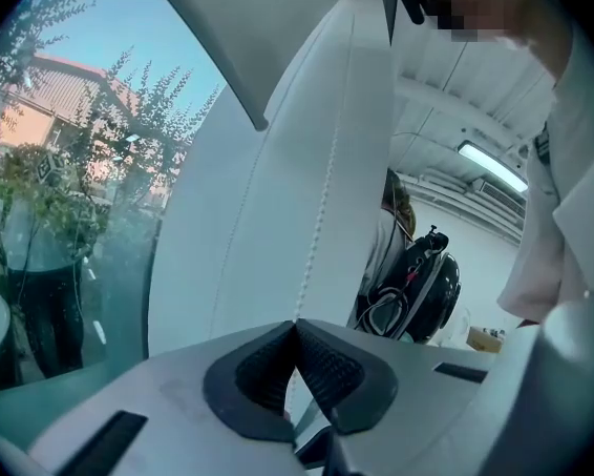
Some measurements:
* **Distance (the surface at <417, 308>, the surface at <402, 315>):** 5.0 cm
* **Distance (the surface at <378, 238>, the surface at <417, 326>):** 30.1 cm
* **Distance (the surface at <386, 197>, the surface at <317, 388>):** 70.0 cm
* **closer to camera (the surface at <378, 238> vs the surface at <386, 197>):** The surface at <378, 238>
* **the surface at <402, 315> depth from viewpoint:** 40.8 cm
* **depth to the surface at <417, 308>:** 38.7 cm
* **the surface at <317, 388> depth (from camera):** 7.2 cm
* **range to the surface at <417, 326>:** 37.4 cm
